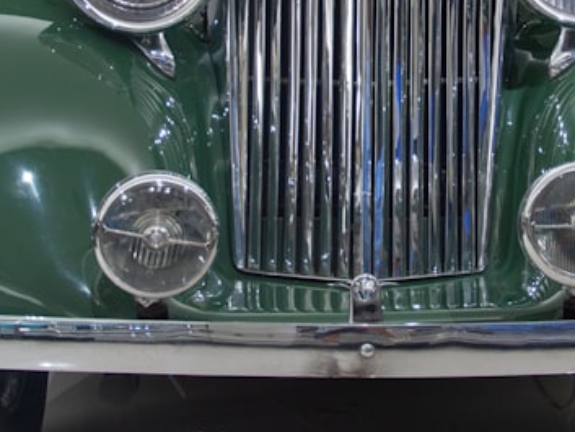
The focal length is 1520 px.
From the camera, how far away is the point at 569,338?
7.94 ft

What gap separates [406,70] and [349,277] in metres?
0.39

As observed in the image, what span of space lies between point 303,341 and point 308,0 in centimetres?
69

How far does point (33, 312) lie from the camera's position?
253 cm

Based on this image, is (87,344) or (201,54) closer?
(87,344)

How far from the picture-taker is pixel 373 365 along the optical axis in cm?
242

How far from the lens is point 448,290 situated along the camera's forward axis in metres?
2.63

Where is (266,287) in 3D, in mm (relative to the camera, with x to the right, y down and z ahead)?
(-36, 125, 2676)

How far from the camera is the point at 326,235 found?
274 cm

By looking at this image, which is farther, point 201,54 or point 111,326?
point 201,54

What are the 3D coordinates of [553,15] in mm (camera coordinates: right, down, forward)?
(489, -369, 2756)

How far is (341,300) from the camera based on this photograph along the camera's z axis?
256 centimetres

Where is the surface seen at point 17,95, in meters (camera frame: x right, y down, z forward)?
(-0.46, -0.21, 2.63)

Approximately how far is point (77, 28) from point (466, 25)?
0.72 metres

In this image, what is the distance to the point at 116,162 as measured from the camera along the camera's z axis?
8.43 ft

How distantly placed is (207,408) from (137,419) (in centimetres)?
17

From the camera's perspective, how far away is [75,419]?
3501 mm

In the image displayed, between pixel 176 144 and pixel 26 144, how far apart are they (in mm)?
267

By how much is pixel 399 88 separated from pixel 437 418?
0.99 metres

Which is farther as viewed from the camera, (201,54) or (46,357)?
(201,54)

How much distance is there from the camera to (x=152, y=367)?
2418 mm
